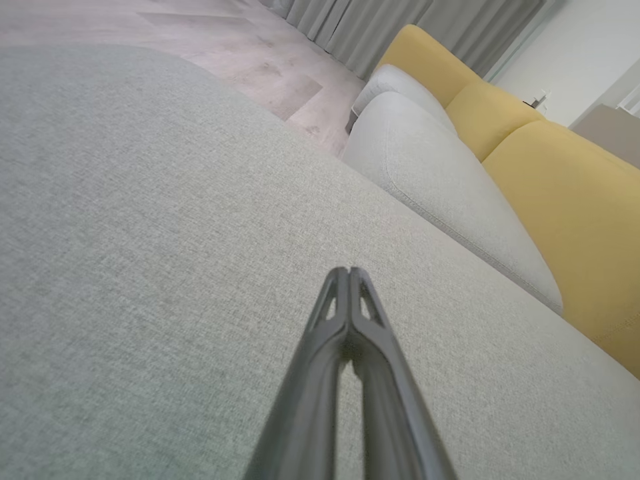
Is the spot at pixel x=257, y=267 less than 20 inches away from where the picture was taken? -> yes
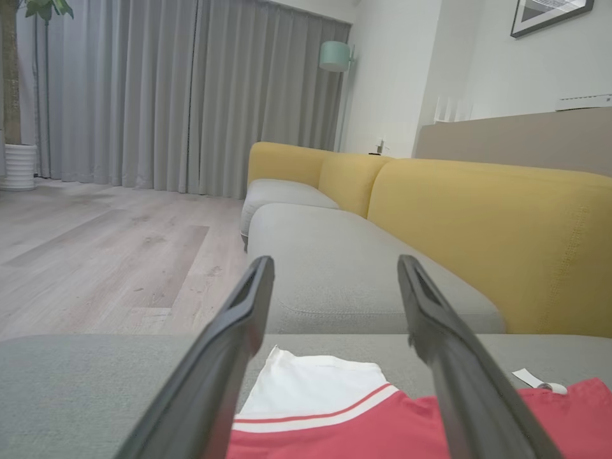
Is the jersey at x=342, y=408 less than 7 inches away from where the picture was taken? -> no
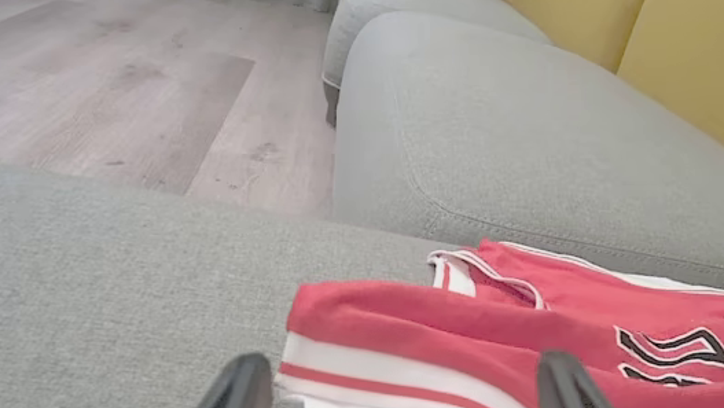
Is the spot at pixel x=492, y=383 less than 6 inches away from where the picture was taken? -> no
